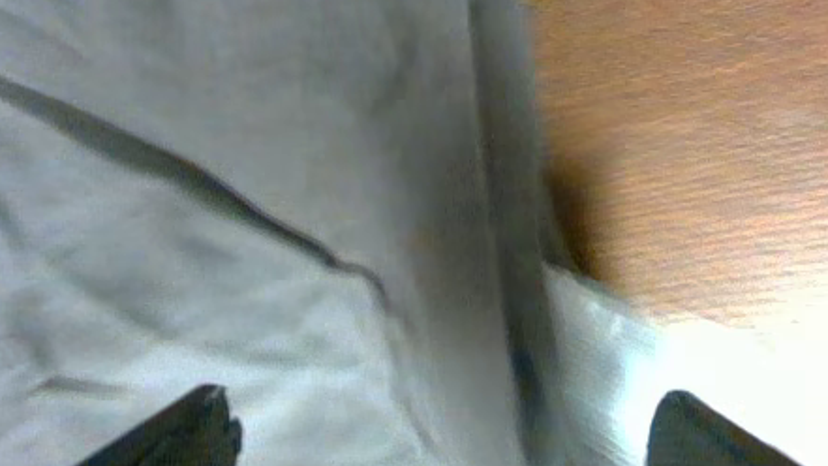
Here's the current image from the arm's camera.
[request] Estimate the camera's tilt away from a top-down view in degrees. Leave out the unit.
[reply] 18
